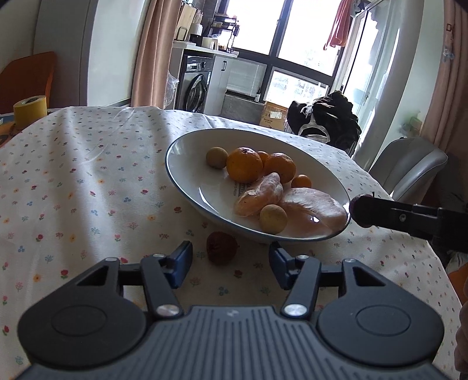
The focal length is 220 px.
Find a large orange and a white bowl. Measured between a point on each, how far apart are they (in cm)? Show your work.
Large orange: at (244, 165), depth ≈ 24.1 cm
White bowl: at (208, 188), depth ≈ 23.3 cm
Difference across the image ≈ 4.7 cm
Depth difference = 24.1 − 23.3 = 0.8 cm
Total distance = √(difference across the image² + depth difference²) = √(4.7² + 0.8²) = 4.8 cm
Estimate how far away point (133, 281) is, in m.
0.086
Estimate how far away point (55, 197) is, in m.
0.166
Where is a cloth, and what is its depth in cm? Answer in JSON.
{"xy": [332, 111], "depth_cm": 105.6}
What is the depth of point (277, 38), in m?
2.137
